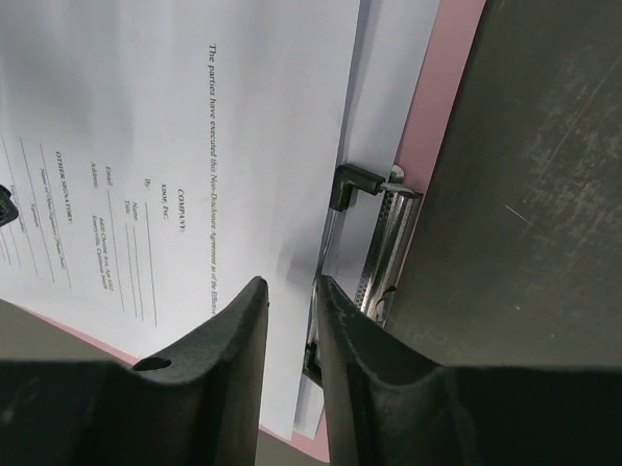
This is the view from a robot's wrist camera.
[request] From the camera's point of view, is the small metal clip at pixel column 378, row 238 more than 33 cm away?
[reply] Nope
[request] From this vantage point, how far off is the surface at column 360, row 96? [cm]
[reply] 12.7 cm
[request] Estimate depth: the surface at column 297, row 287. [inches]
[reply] 6.6 in
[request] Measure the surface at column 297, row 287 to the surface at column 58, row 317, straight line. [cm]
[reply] 17.4 cm
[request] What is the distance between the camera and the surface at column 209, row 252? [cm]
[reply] 17.8 cm
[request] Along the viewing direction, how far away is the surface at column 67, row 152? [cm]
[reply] 18.5 cm
